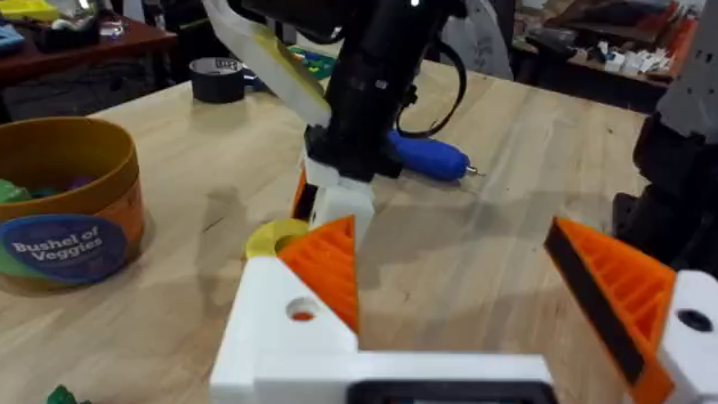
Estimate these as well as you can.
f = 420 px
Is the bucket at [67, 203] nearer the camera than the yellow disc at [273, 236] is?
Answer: yes
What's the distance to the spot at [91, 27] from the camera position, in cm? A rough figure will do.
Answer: I'd estimate 115 centimetres.
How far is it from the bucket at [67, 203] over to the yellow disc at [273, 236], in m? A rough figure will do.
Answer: 0.17 metres
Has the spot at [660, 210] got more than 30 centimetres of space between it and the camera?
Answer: yes
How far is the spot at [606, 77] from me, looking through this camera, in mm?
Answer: About 1565 millimetres.
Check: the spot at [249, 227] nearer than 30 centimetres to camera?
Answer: no
